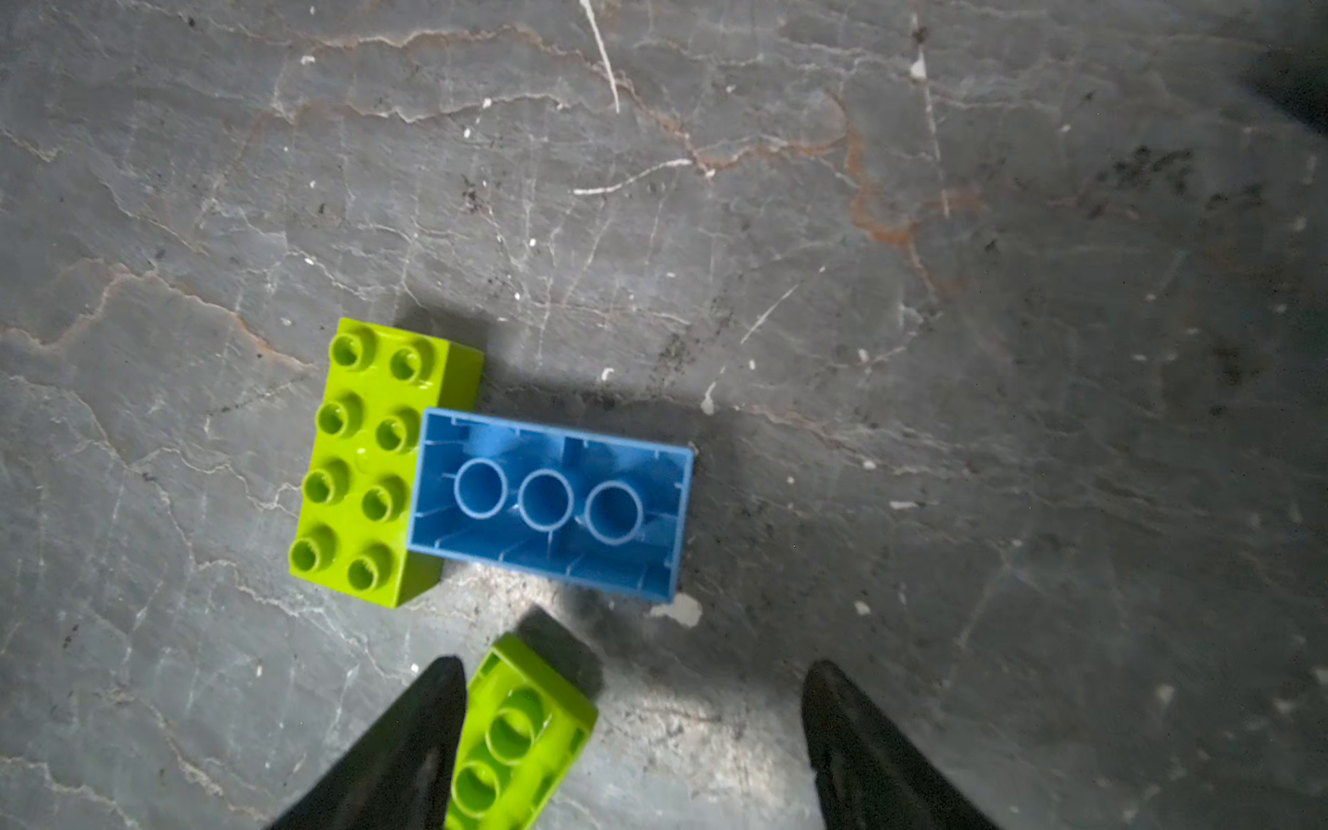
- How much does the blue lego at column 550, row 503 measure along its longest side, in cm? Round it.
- 6 cm or so.
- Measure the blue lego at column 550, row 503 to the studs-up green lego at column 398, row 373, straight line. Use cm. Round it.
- That's roughly 5 cm.
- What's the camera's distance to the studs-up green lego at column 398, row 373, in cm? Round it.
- 11 cm from the camera.
